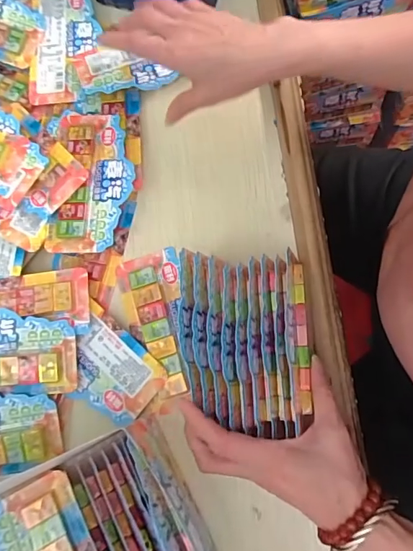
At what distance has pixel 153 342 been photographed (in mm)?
409

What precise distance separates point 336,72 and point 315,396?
0.255 m

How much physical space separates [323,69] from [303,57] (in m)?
0.020

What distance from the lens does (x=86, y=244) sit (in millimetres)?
419

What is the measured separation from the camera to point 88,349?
41.6cm

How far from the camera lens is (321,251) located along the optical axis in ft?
1.304

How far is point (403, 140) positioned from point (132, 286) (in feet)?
2.029

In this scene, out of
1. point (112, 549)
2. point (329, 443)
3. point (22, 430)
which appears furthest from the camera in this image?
point (22, 430)

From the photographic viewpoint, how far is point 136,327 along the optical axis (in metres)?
0.424

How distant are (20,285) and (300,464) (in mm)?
290

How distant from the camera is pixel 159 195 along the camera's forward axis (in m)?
0.441

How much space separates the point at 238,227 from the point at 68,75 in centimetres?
24.8

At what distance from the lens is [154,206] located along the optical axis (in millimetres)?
441

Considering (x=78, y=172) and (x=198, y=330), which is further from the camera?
(x=78, y=172)

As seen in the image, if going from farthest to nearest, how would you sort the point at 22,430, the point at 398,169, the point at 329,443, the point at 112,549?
the point at 398,169, the point at 22,430, the point at 112,549, the point at 329,443

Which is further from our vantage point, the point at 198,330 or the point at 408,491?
the point at 408,491

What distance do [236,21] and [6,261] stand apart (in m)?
0.304

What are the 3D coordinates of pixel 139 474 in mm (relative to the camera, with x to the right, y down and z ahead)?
(-48, 144, 336)

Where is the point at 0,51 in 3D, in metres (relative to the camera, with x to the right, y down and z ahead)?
(-0.225, -0.245, 0.472)

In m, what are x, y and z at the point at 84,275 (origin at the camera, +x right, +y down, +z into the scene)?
(-0.113, -0.001, 0.419)

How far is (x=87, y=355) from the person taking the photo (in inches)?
16.37

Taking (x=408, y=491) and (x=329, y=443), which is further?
(x=408, y=491)

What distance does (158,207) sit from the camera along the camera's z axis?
0.441m
